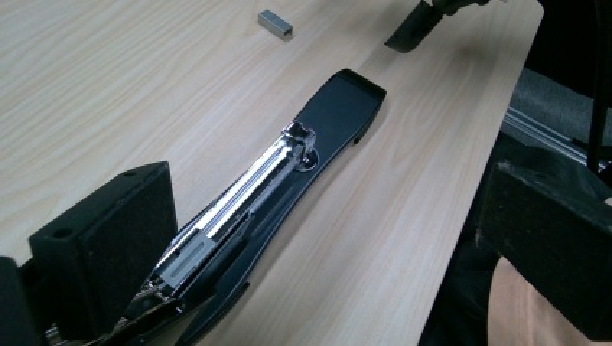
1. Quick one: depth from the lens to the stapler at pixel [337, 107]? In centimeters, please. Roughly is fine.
24 centimeters.
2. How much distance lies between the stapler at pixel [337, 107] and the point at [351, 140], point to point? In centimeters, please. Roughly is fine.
3 centimeters.
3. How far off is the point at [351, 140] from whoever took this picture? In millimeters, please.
233 millimeters.
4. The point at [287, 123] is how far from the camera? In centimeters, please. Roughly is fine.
25 centimeters.
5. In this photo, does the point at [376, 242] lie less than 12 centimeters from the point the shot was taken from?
No.
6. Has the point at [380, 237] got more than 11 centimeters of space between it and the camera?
Yes.
